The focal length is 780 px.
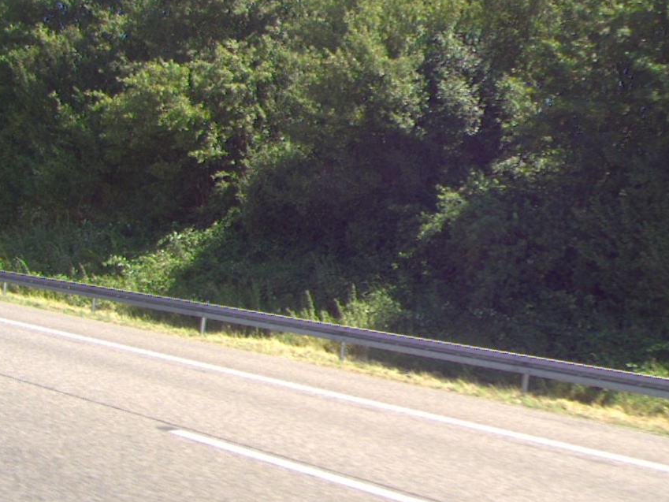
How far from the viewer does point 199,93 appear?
25.8 m

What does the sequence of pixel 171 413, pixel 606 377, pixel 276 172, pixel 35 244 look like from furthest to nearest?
pixel 35 244 → pixel 276 172 → pixel 606 377 → pixel 171 413

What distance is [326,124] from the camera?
19.7m

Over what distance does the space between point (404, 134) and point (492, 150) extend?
9.33 ft

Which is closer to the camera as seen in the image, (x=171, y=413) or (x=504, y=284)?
(x=171, y=413)

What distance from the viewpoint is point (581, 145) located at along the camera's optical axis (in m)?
20.4

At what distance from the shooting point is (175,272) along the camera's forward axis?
21.7 metres

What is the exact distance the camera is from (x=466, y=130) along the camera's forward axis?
64.7ft

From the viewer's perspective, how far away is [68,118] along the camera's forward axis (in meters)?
29.1

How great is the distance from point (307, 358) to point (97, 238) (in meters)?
14.0

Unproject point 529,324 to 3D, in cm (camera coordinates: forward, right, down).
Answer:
(1690, 433, 156)

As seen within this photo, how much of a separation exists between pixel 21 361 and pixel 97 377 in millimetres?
1342

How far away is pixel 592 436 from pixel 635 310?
7173 millimetres

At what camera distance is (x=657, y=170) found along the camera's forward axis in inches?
633

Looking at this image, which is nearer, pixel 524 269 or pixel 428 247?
pixel 524 269

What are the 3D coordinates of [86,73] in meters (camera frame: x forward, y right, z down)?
(30.32, -9.00, -6.22)

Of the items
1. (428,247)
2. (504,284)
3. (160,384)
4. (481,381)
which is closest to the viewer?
(160,384)

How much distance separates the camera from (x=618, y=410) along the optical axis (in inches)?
528

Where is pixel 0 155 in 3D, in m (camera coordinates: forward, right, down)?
(31.28, -12.45, -3.40)

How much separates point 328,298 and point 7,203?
16.5m

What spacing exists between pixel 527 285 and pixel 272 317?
646 centimetres

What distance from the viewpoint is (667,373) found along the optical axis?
1391cm

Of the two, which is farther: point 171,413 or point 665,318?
point 665,318
